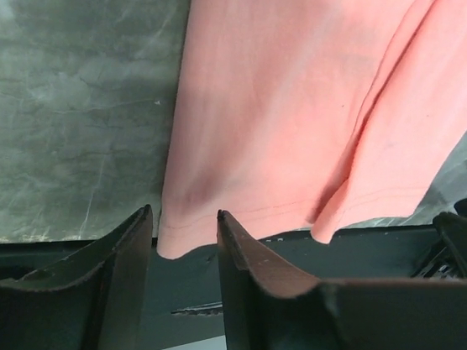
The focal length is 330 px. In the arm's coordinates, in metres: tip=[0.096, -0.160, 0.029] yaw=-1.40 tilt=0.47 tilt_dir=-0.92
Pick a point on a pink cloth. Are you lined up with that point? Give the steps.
Pink cloth: at (320, 117)
Going straight down, the gripper lands at: (171, 193)
Gap right in the picture ≈ 0.086 m
Gap up in the picture ≈ 0.024 m
Picture right, in the arm's axes = (cos(yaw), sin(yaw)) = (cos(-1.40), sin(-1.40)) = (0.170, -0.985)
Picture up, in the arm's axes = (-sin(yaw), cos(yaw)) = (0.985, 0.170)
Move = gap right × picture right + gap up × picture up = 0.086 × (0.170, -0.985) + 0.024 × (0.985, 0.170) = (0.038, -0.081) m
New position = tip + move = (0.096, -0.160) + (0.038, -0.081) = (0.134, -0.241) m
Length of the move = √(0.038² + (-0.081)²) = 0.089 m
Lined up (within 0.02 m)? 0.089 ≥ 0.02, so no
